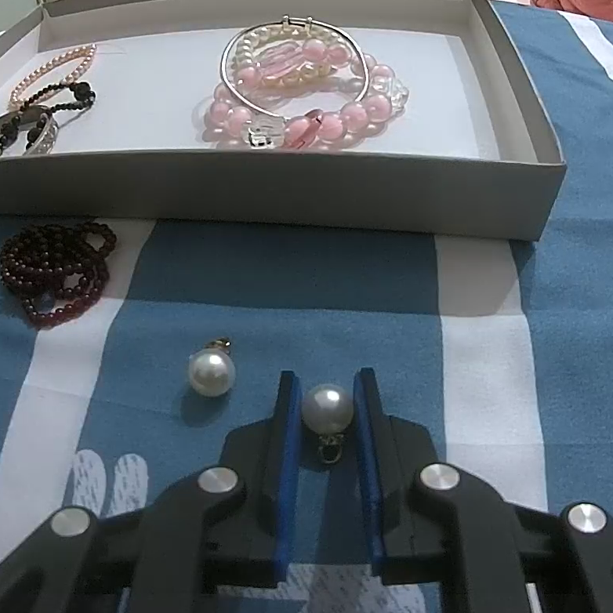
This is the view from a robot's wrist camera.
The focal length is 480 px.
Side to side, the width of the pearl earring near (x=209, y=370) is about 0.013 meters.
The camera sees the pearl earring near (x=209, y=370) at a depth of 0.124 meters.
